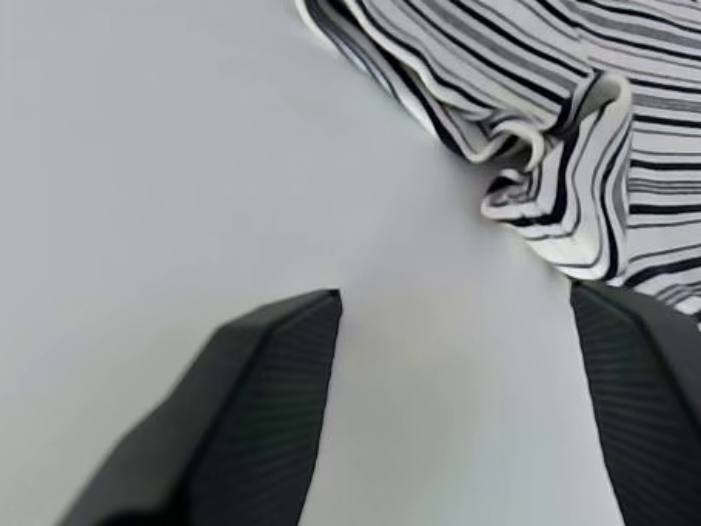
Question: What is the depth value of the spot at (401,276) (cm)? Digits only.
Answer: 11.8

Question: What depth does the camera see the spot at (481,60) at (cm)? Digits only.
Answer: 14.1

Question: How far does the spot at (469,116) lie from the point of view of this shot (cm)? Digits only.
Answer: 13.5

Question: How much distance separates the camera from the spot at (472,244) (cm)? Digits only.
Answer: 12.9

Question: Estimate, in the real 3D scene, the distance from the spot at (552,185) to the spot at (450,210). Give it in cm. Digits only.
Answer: 2.9

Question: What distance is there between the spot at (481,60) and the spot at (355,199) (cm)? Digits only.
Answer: 6.2

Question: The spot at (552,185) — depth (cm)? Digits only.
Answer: 12.3

